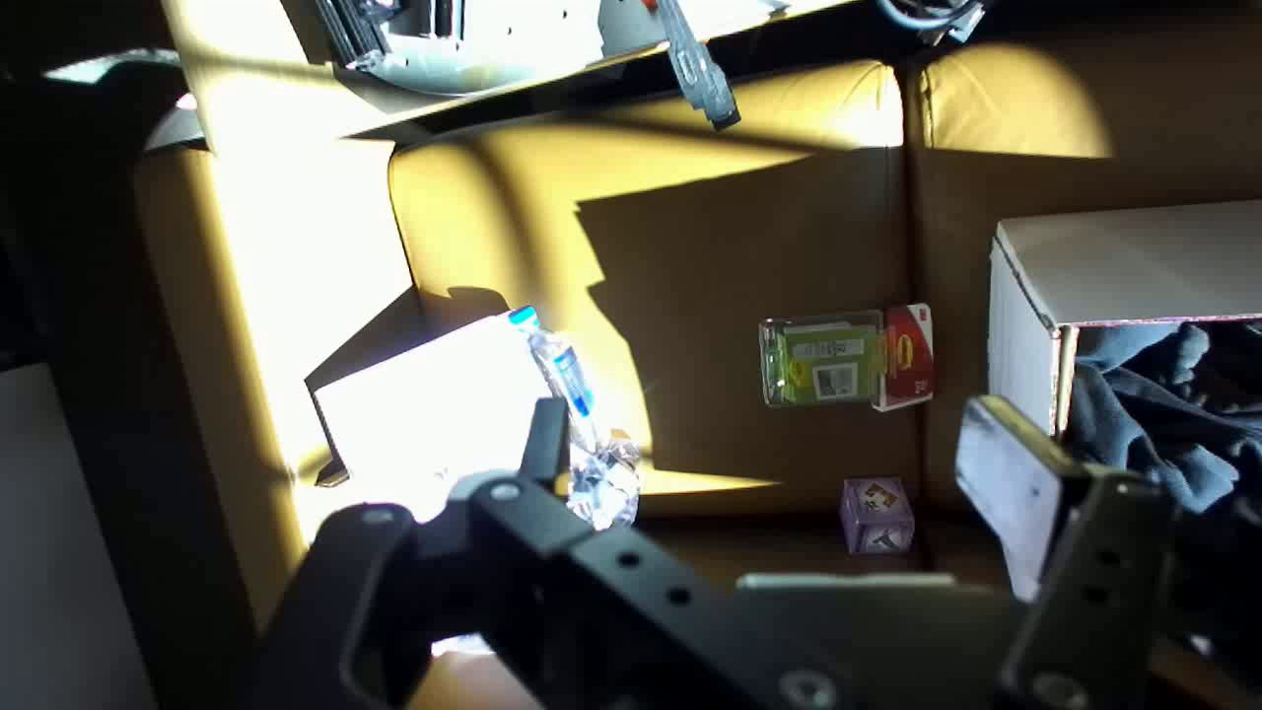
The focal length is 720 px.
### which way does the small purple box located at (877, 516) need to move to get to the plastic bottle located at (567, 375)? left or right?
Left.

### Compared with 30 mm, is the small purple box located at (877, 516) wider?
Yep.

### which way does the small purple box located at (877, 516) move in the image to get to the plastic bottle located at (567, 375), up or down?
Up.

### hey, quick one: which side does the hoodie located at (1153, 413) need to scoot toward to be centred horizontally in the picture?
Left.

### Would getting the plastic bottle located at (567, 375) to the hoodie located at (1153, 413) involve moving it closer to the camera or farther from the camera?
Closer.

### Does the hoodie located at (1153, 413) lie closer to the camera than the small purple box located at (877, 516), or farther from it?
Closer.

